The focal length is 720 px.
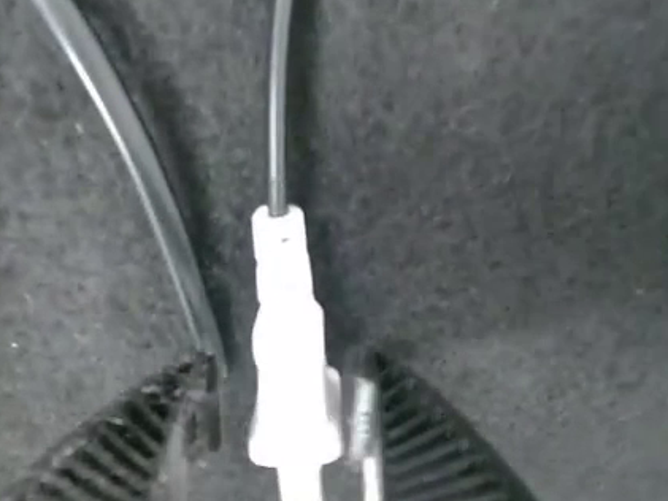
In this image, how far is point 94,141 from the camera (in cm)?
10.8

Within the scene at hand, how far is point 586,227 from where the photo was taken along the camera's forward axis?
11.8 cm

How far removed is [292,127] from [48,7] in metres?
0.037

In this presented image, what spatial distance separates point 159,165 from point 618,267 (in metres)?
0.075

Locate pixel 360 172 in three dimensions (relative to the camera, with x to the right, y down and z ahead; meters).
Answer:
(0.004, -0.012, 0.112)

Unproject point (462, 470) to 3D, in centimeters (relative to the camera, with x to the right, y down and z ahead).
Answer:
(1.7, 3.0, 9.9)

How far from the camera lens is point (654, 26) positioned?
0.340ft

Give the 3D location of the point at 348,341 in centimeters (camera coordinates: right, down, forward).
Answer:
(0.3, 1.6, 12.7)

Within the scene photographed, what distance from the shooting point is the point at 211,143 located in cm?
10.9

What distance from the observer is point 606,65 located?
0.106 m

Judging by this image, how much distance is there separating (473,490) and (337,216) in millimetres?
45

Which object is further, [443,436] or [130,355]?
[130,355]

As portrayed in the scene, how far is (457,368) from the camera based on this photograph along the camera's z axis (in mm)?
130

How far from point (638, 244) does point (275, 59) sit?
0.211 ft

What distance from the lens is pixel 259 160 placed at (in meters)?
0.110

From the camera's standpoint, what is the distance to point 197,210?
0.114 meters

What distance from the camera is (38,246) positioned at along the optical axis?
0.116 m

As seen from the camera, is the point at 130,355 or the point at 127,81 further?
the point at 130,355

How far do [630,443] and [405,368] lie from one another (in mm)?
50
